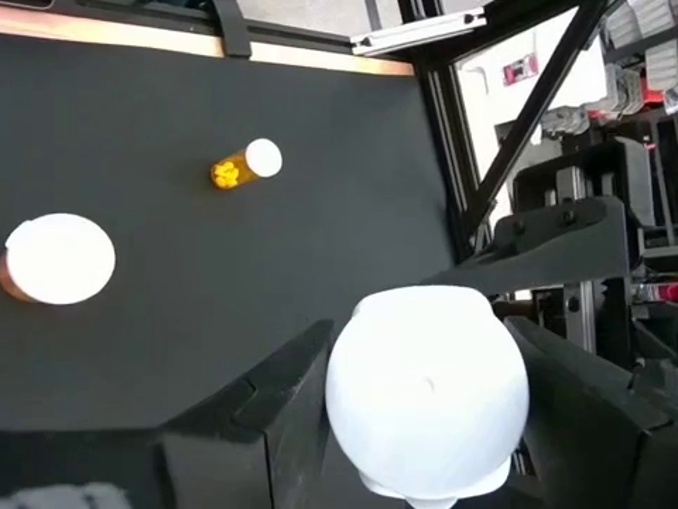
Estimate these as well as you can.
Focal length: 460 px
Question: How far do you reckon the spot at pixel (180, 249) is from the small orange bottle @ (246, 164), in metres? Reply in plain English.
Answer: They're about 0.080 m apart.

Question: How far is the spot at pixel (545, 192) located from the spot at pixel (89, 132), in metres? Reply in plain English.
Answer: 0.288 m or so.

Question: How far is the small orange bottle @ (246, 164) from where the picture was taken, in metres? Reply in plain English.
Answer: I'd estimate 0.332 m.

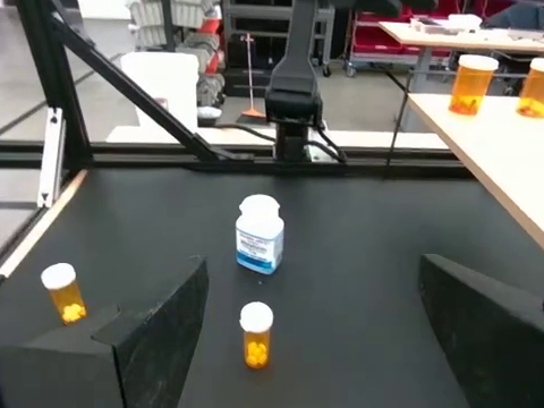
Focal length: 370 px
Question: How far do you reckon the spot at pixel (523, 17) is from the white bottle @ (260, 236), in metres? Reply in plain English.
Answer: They're about 3.308 m apart.

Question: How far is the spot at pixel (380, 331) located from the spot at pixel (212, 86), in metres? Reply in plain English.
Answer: 2.816 m or so.

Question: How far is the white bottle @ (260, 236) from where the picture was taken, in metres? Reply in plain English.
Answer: I'd estimate 0.404 m.

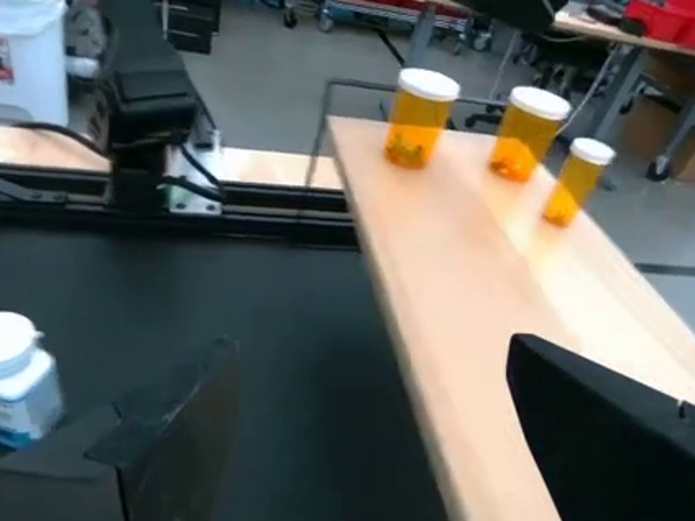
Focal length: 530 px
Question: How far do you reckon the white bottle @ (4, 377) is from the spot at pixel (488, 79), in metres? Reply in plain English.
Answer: They're about 3.725 m apart.

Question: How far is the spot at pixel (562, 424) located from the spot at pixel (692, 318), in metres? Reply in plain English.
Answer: 2.506 m or so.

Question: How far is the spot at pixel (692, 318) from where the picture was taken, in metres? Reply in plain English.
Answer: I'd estimate 2.188 m.

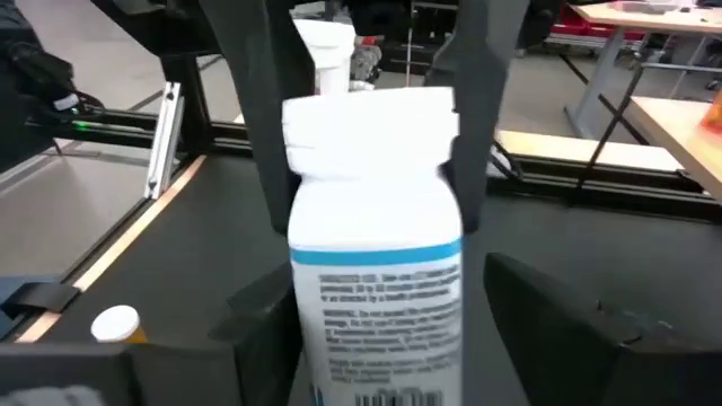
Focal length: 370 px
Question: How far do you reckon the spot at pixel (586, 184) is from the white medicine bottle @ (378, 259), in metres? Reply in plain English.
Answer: They're about 0.496 m apart.

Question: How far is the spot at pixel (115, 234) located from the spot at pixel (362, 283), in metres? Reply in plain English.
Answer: 0.426 m or so.

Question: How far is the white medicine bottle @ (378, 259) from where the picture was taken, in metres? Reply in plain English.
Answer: I'd estimate 0.073 m.

